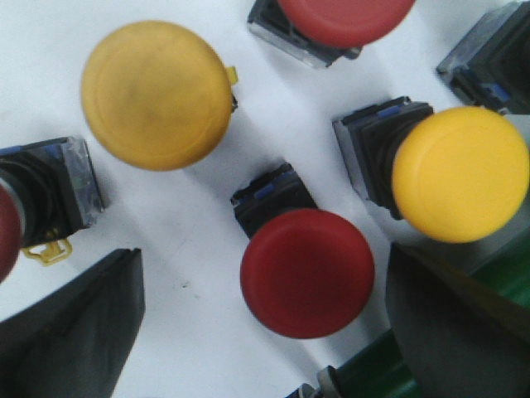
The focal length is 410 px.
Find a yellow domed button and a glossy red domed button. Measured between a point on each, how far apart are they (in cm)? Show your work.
Yellow domed button: at (460, 172), depth ~ 11.1 cm
Glossy red domed button: at (308, 264), depth ~ 11.3 cm
Offset across the image ~ 4.9 cm
Depth offset = 11.3 - 11.1 = 0.2 cm
Distance = sqrt(offset across the image**2 + depth offset**2) = sqrt(4.9**2 + 0.2**2) = 4.9 cm
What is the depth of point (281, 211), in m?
0.153
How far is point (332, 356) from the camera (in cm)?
20.5
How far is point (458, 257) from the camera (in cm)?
20.0
